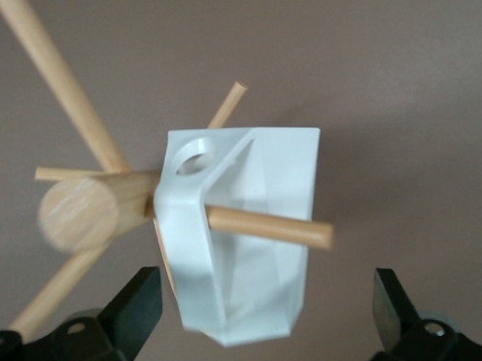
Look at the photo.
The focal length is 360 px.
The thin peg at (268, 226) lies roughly 4.7 cm from the fingertips.
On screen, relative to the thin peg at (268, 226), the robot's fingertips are lower.
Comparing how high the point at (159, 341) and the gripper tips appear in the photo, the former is lower.
